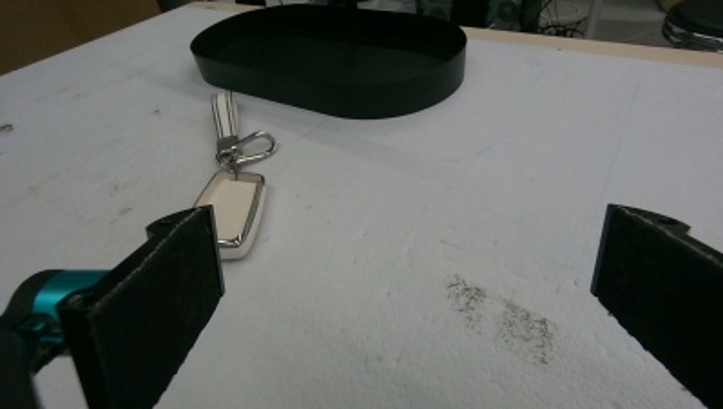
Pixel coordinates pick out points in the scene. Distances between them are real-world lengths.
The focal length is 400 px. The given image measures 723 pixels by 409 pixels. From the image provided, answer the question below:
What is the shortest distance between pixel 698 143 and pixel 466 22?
5.057ft

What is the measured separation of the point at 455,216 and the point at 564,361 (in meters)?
0.091

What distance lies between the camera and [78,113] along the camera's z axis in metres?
0.388

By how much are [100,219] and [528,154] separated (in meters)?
0.283

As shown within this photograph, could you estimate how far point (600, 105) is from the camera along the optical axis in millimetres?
287

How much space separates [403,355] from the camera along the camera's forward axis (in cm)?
16.7

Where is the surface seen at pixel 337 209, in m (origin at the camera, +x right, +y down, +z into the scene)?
(-0.014, 0.003, 0.239)

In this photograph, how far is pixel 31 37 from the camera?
1.500 m

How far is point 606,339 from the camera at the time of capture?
161 mm

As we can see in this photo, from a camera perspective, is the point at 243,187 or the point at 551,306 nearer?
the point at 551,306

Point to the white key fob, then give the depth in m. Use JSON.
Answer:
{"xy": [232, 212], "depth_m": 0.244}

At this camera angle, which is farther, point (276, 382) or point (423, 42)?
point (423, 42)

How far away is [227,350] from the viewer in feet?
0.585

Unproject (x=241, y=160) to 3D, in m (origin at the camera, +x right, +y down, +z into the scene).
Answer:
(-0.086, -0.032, 0.284)

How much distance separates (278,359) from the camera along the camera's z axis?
17.2 centimetres

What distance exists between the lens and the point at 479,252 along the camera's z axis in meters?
0.202

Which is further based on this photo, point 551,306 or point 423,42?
point 423,42

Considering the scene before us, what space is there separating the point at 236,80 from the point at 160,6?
2.025 metres
